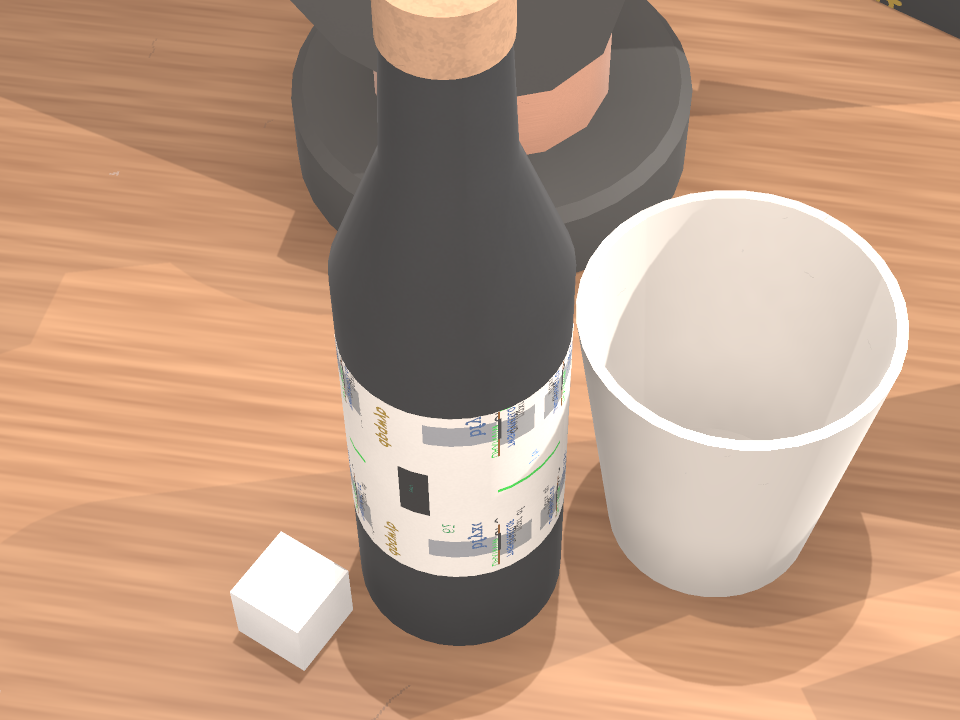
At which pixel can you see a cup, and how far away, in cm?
(734, 364), 56.0 cm

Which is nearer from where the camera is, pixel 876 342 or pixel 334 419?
pixel 876 342

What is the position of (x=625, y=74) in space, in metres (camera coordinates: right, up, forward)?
(0.050, 0.097, 0.631)

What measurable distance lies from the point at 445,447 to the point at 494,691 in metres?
0.105

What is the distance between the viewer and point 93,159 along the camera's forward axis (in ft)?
2.156

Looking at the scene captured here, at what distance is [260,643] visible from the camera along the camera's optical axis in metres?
0.540

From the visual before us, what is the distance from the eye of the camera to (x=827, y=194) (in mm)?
644

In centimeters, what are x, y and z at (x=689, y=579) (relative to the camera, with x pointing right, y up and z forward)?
(6.1, -6.4, 54.0)

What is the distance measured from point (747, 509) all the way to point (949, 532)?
0.099m

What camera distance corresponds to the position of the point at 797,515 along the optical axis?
0.509 meters

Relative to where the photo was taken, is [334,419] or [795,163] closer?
[334,419]

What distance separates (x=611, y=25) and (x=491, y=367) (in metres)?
0.137

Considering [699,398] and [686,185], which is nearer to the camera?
[699,398]

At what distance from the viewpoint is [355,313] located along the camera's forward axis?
434 millimetres

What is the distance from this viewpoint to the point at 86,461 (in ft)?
1.902

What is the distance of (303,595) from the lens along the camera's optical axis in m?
0.523

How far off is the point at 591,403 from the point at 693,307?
56 mm

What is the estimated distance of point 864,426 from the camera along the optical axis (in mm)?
480
